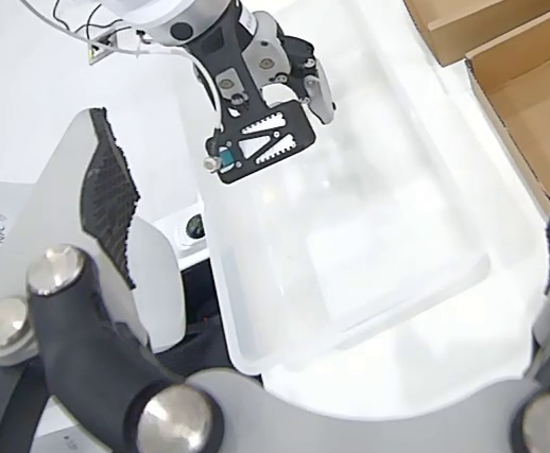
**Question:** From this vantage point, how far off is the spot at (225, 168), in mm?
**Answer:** That's 353 millimeters.

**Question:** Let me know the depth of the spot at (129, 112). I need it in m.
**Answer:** It's roughly 1.737 meters from the lens.

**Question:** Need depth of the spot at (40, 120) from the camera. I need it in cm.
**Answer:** That's 192.7 centimeters.

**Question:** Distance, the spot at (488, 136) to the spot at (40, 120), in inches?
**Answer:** That's roughly 71.5 inches.

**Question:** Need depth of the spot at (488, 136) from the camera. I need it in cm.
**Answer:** Approximately 44.9 centimeters.

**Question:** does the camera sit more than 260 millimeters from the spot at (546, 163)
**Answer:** Yes.

